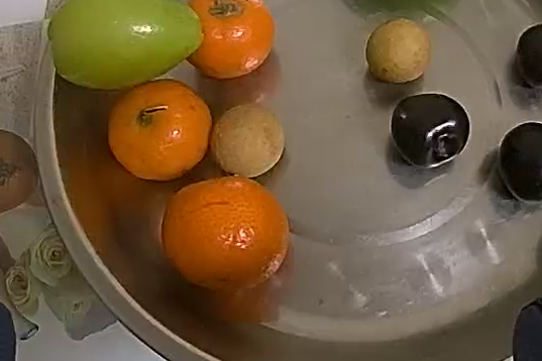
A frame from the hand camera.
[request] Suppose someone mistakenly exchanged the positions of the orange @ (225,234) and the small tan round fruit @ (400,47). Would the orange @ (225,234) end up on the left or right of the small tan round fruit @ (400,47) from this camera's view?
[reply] right
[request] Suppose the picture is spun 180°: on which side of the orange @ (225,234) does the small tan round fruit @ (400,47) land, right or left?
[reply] left
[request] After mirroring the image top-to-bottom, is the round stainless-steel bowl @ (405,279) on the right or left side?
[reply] right
